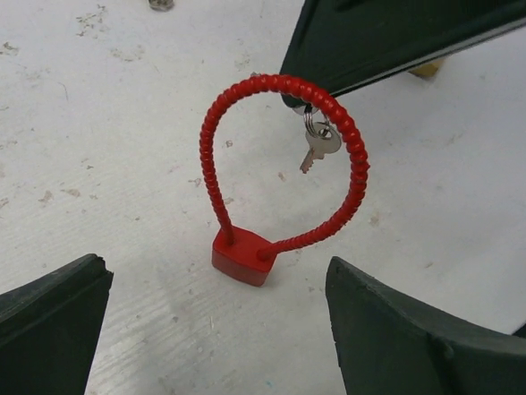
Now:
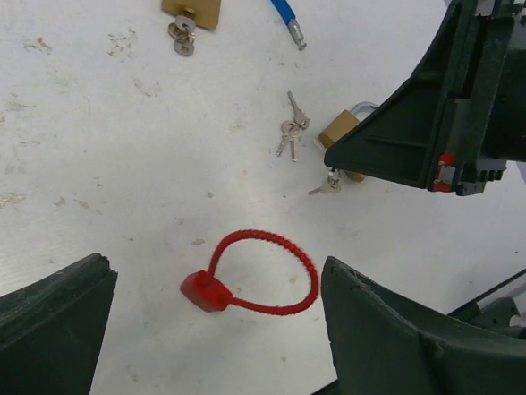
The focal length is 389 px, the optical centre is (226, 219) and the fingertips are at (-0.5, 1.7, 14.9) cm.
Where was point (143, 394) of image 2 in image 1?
out of view
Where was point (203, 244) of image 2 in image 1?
[232, 203]
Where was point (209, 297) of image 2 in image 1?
[243, 257]
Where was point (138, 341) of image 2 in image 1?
[170, 343]
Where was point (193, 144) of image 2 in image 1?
[195, 94]
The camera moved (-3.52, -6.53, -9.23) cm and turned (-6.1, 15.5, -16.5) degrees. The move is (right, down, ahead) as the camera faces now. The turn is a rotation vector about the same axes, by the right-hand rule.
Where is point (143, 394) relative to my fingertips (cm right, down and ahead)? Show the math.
Match in image 1: out of view, so can't triangulate
Depth ~ 28.4 cm
Right of the camera = (x - centre x) * depth / focal length = (143 - 226) * 28.4 / 389 = -6.1 cm
Down from the camera = (y - centre y) * depth / focal length = (394 - 219) * 28.4 / 389 = 12.8 cm
Offset = (right, down, depth) - fingertips = (-6.1, 12.8, 28.4) - (-0.5, 1.7, 14.9) = (-5.6, 11.1, 13.5) cm
Between the fingers? no
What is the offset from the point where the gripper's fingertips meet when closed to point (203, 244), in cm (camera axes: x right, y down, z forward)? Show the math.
Match in image 1: (232, 203)
Lens distortion: small
Without the rotation = (232, 203) rotated by (6.1, -15.5, 16.5) degrees = (136, 147)
Parallax in y = 147 - 244 = -97 px
Pixels from centre = 147 - 219 = -72 px
Depth = (focal length * move down - pixels from centre * move ahead) / parallax = (389 * (-6.53) - (-72) * (-9.23)) / (-97) = (-2540.17 - 664.56) / (-97) = -3204.73 / (-97) = 33.0 cm
Right of the camera = (x - centre x) * depth / focal length = (203 - 226) * 33.0 / 389 = -2.0 cm
Down from the camera = (y - centre y) * depth / focal length = (244 - 219) * 33.0 / 389 = 2.1 cm
Offset = (right, down, depth) - fingertips = (-2.0, 2.1, 33.0) - (-0.5, 1.7, 14.9) = (-1.5, 0.4, 18.1) cm
Between the fingers? no
